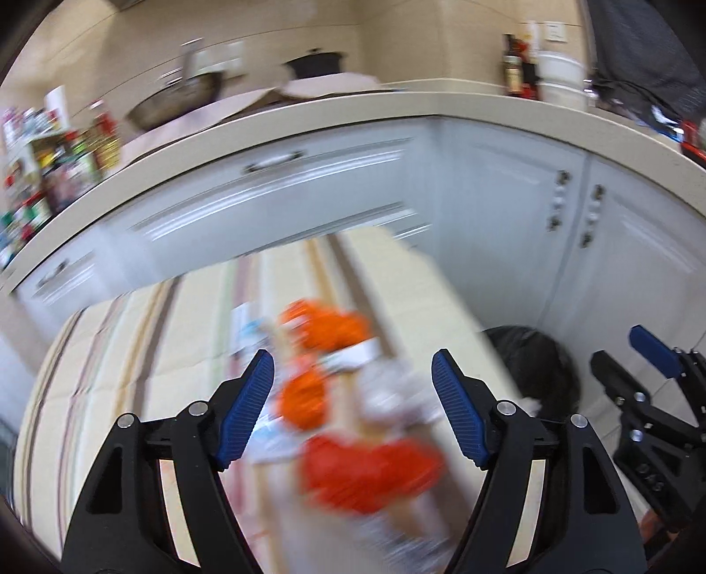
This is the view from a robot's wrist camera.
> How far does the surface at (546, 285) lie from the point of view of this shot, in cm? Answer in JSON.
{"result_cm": 48.5}
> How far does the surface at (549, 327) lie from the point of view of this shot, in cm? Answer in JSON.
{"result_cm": 50.7}
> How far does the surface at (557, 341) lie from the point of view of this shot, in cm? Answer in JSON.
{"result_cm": 45.8}
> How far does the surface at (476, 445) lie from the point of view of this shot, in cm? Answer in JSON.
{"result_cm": 6.5}
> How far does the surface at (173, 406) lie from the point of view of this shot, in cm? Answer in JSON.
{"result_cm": 21.7}
